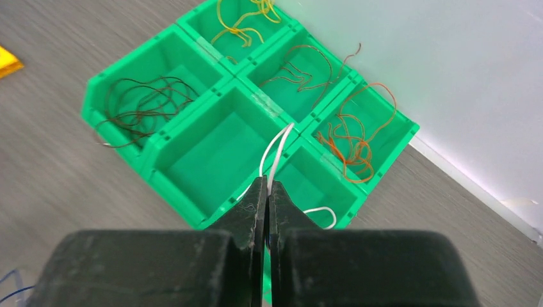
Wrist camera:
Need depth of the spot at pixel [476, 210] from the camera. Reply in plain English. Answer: That's 47.2 centimeters.
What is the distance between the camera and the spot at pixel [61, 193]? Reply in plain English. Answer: Around 37.7 centimeters.
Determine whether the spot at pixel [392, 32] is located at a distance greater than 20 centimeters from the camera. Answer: yes
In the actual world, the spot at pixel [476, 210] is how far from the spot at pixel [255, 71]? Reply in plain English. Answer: Straight line: 43.9 centimeters.
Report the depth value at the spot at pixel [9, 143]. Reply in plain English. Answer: It's 38.6 centimeters away.
